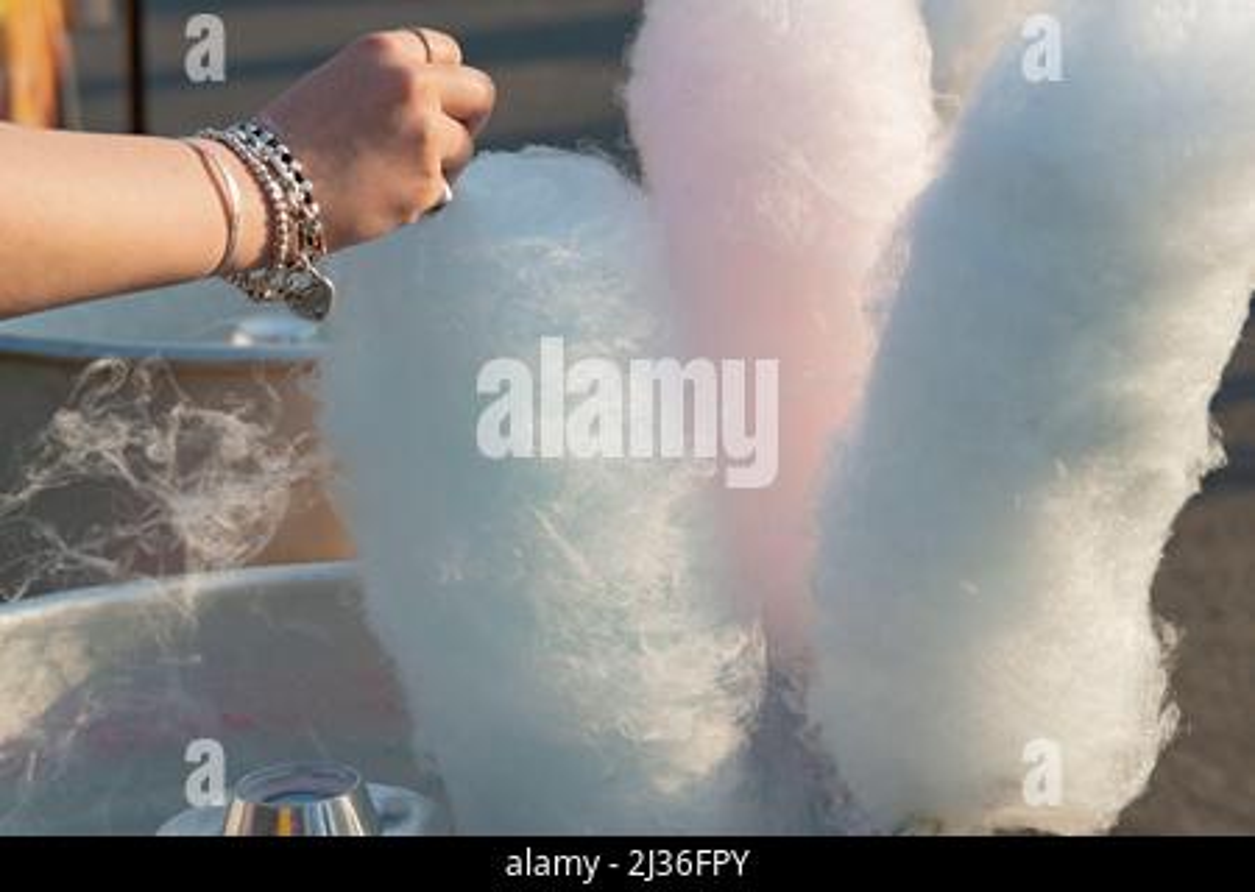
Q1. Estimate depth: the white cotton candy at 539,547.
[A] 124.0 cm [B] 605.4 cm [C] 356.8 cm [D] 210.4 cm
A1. [A]

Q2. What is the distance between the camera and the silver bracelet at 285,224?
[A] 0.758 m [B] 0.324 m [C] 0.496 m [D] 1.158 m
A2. [D]

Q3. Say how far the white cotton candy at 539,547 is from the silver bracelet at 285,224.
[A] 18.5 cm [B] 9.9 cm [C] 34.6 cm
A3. [A]

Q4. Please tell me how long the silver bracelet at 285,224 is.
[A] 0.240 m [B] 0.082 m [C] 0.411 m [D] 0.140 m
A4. [B]

